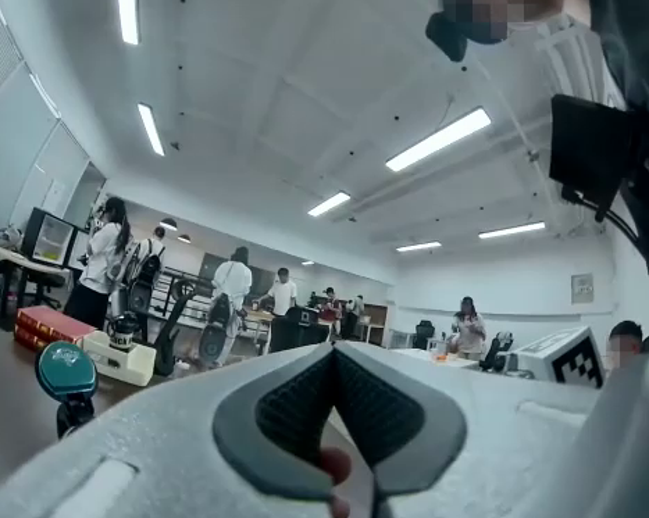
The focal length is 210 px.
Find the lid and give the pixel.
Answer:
[66,368]

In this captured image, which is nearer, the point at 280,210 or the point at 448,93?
the point at 448,93

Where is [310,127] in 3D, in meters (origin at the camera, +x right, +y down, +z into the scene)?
(-0.241, -2.119, 2.995)

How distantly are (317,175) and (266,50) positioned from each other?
8.361ft

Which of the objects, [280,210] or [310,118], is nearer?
[310,118]

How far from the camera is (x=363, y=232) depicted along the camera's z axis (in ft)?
20.187

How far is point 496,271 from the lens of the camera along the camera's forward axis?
4.060 meters

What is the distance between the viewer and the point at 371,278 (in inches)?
246.25

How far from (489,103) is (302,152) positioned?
3085mm

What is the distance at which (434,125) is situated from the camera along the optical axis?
232.7cm

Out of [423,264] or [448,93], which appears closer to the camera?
[448,93]

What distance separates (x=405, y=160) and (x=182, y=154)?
15.359ft

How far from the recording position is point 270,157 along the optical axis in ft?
12.967

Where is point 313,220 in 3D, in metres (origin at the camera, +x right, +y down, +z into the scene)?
(-0.300, -1.029, 5.470)

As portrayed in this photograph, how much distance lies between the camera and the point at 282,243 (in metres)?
5.118

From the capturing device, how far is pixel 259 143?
11.847ft

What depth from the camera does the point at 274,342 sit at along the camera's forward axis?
1.755m

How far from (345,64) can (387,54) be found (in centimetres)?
51.0
